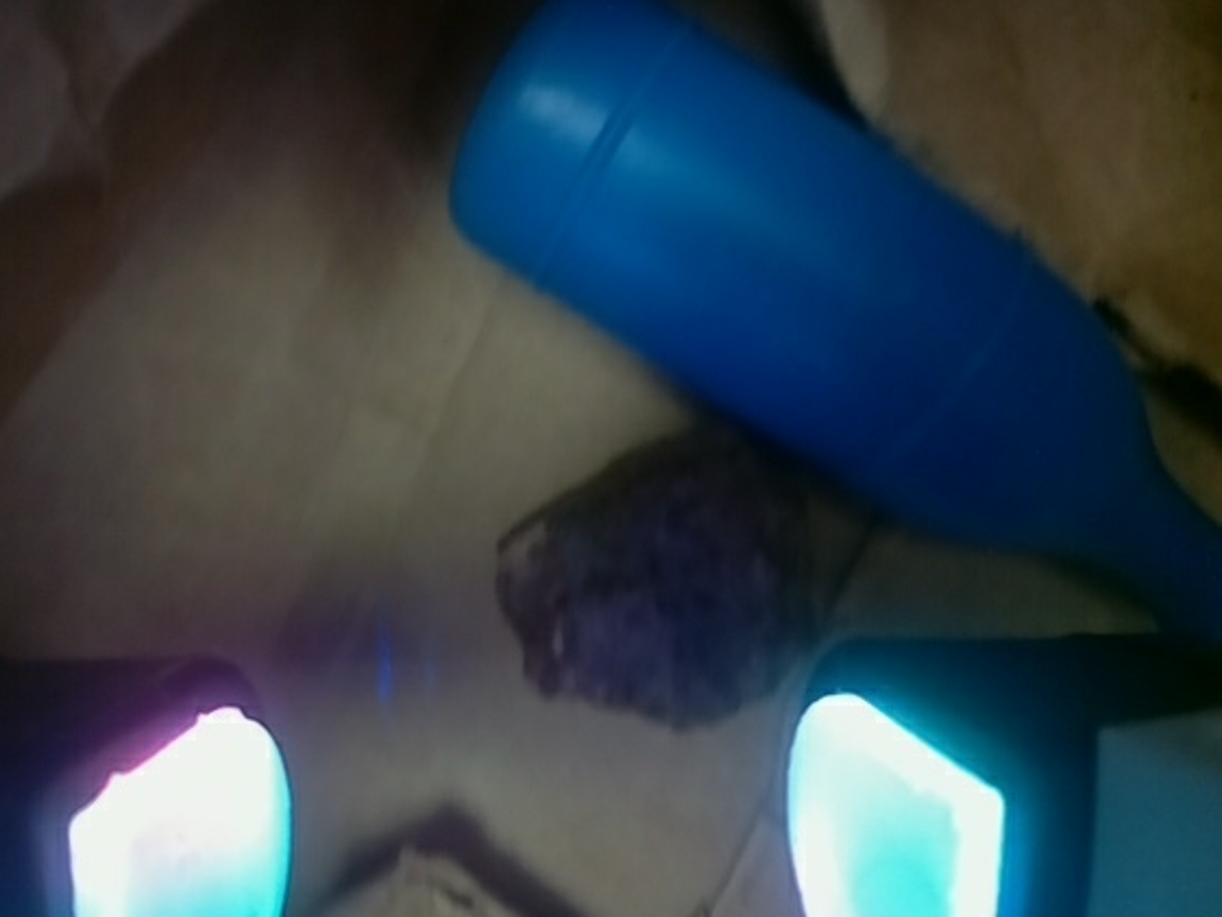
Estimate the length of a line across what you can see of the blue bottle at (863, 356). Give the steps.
Real size ≈ 3.3 cm
Endpoints: (802, 451), (963, 205)
Size in pixels = √((963 − 802)² + (451 − 205)²) = 294 px
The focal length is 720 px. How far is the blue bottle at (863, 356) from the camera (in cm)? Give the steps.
Distance = focal length × real size / size in pixels = 720 × 3.3 / 294 = 8.1 cm
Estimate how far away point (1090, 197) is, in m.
0.093
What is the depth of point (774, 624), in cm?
8.3
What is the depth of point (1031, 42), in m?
0.094
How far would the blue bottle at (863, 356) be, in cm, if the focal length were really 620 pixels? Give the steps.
Distance = focal length × real size / size in pixels = 620 × 3.3 / 294 = 7.0 cm
